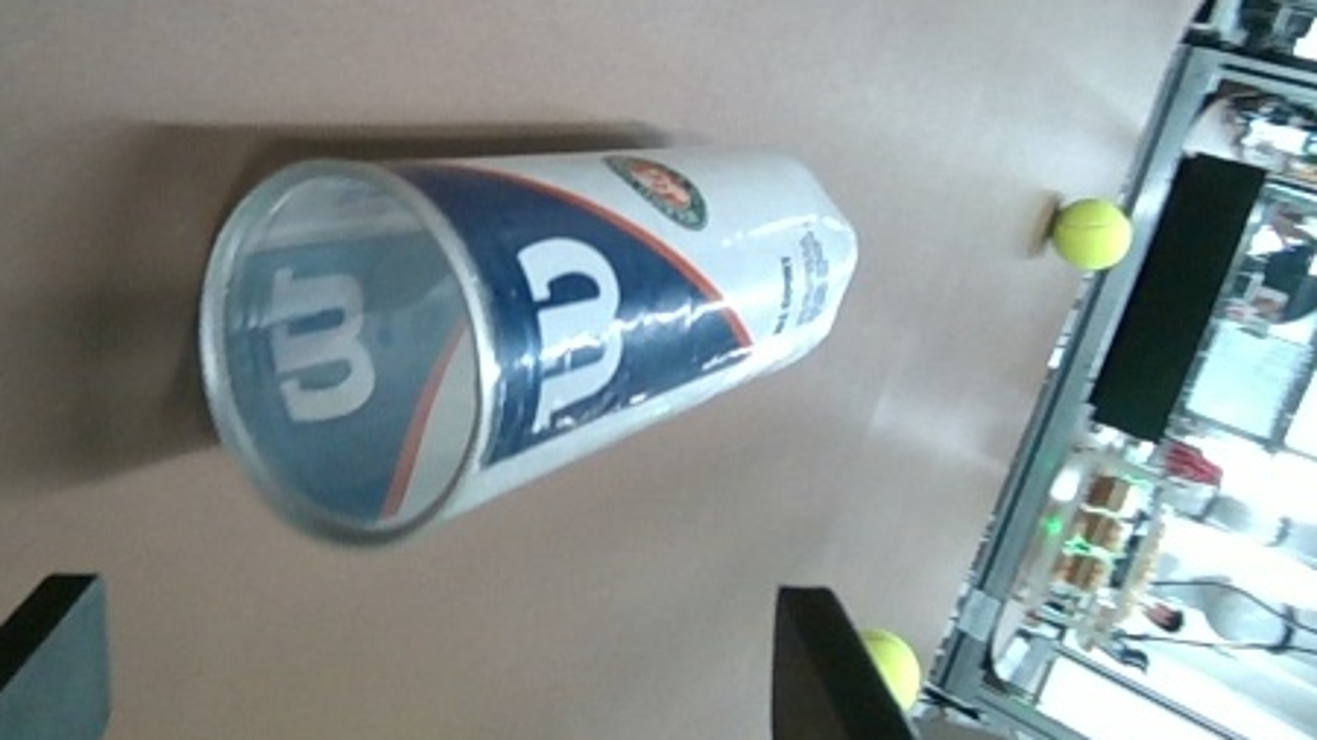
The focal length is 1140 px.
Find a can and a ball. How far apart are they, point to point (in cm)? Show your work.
Can: pixel (604, 302), depth: about 23.9 cm
Ball: pixel (1093, 235), depth: about 107.8 cm
Difference across the image: about 53.5 cm
Depth difference = 107.8 - 23.9 = 83.9 cm
Straight-line distance = sqrt(difference across the image^2 + depth difference^2) = sqrt(53.5^2 + 83.9^2) = 99.5 cm
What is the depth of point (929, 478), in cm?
100.0
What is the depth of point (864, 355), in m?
0.686
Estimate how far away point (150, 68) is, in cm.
21.1
